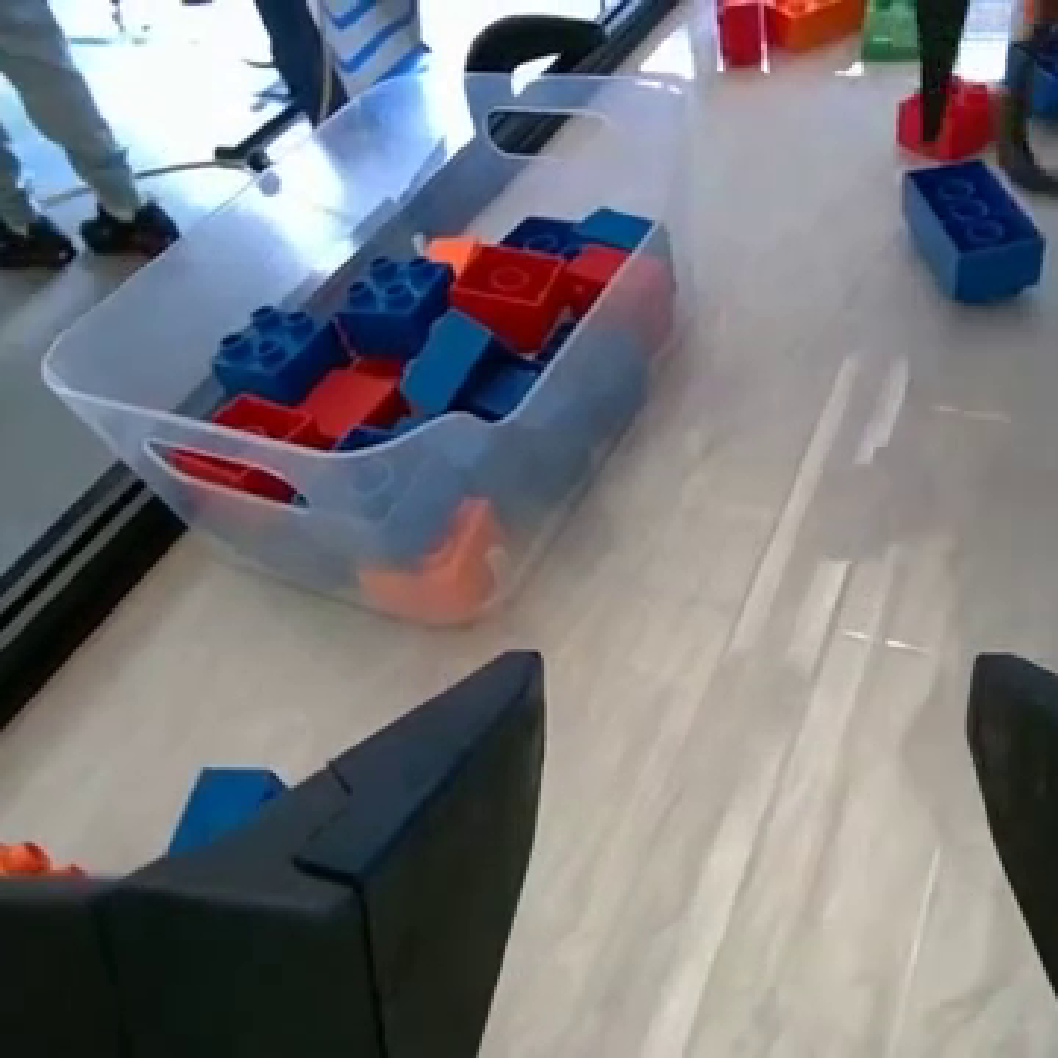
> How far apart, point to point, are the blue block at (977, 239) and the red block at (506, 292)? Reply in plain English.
Roughly 17.1 cm.
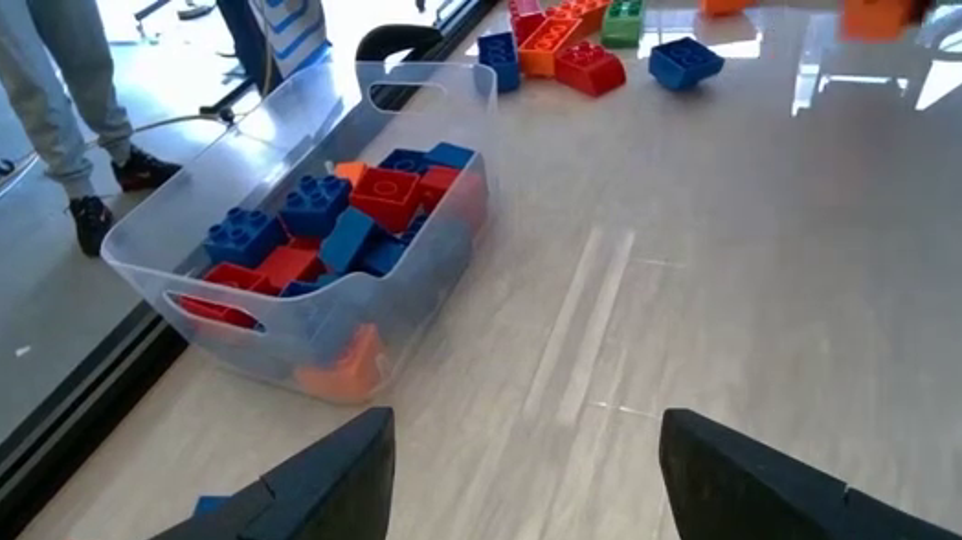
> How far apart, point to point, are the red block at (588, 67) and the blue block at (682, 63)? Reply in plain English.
Roughly 6.7 cm.
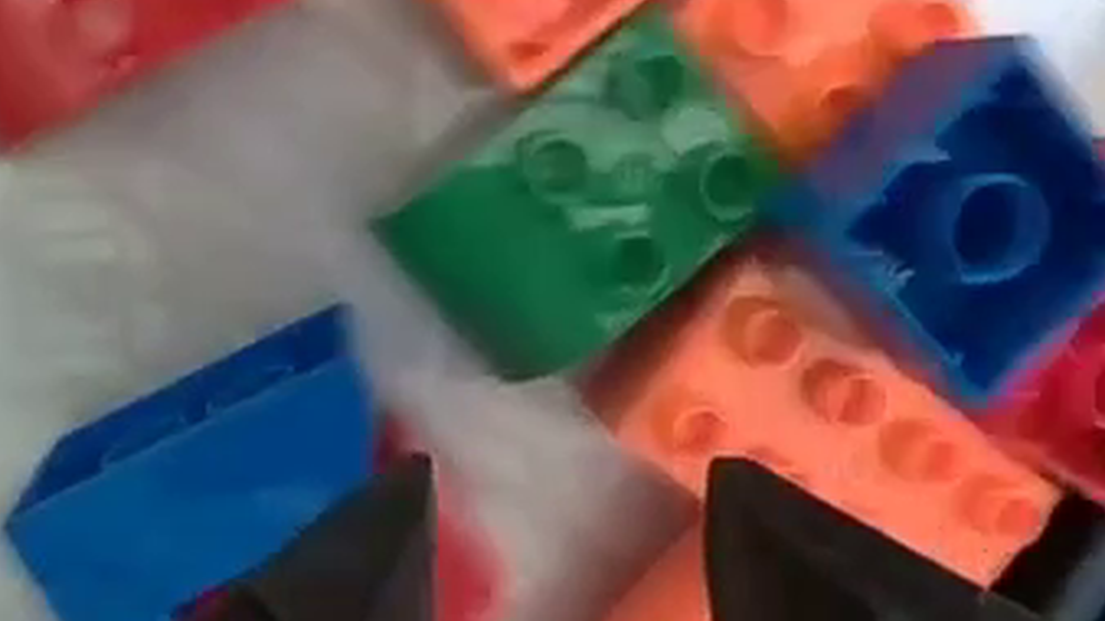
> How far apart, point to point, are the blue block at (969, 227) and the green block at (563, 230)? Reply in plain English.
Roughly 4.9 cm.
